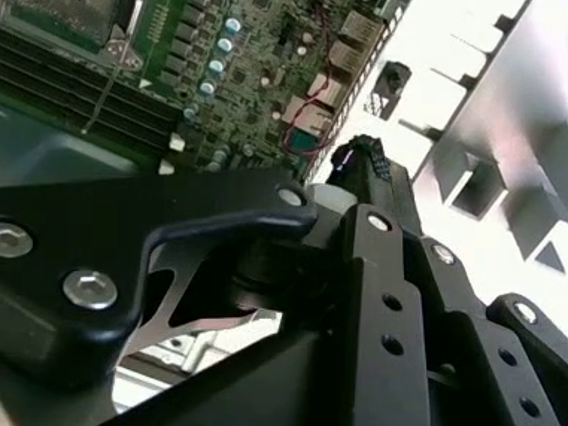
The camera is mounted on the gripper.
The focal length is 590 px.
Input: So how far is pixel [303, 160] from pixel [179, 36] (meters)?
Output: 0.102 m
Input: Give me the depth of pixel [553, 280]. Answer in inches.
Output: 16.9 in
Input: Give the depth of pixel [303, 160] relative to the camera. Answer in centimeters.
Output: 36.8 cm
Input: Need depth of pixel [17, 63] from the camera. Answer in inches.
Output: 14.2 in
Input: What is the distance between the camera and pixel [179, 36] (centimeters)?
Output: 33.9 cm
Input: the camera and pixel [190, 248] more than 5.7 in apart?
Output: No
